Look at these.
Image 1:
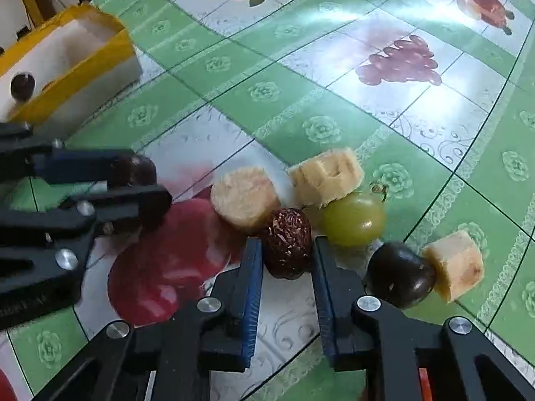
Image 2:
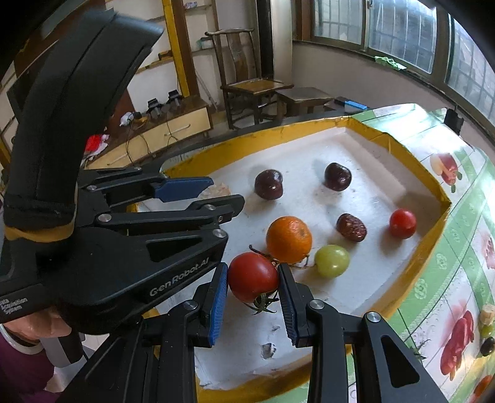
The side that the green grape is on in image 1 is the right.
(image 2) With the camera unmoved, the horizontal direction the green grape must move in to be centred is left.
